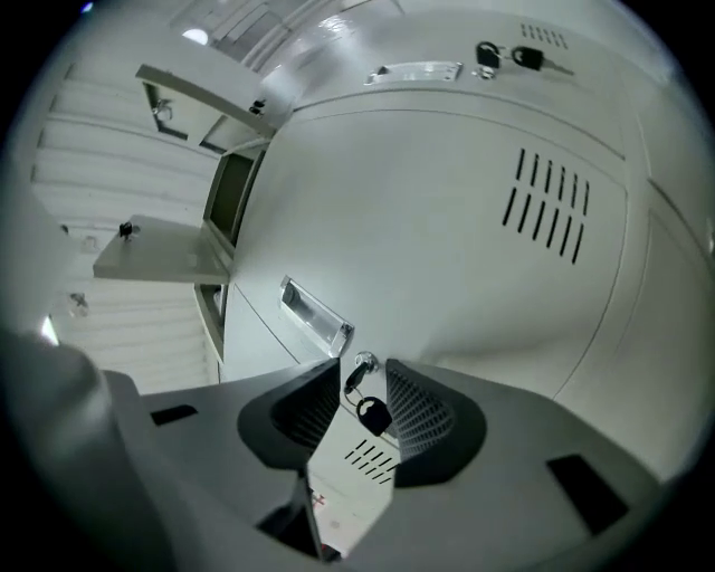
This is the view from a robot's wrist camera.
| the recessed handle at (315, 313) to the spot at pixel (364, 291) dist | 63 mm |
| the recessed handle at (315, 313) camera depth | 170 mm |
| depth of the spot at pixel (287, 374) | 80 mm |
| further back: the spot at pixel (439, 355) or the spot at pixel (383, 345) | the spot at pixel (383, 345) |
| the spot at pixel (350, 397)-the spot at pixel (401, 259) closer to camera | the spot at pixel (401, 259) |
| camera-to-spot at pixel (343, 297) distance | 153 mm |
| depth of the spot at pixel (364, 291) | 142 mm |
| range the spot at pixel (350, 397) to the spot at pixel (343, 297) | 103 mm |
